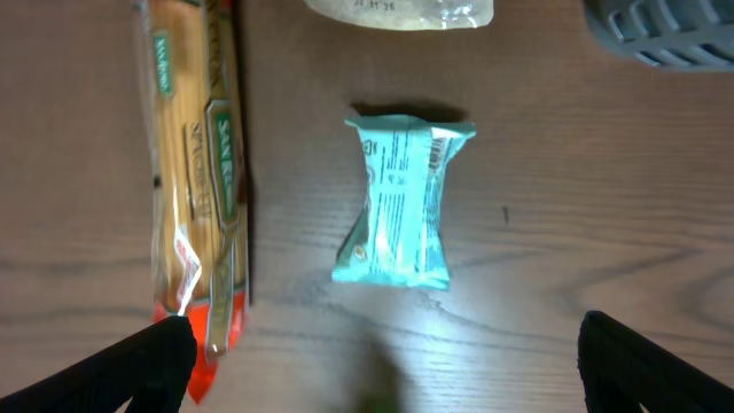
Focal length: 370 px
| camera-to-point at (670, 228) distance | 278 mm. |
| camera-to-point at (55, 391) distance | 64 mm. |
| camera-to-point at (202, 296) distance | 239 mm. |
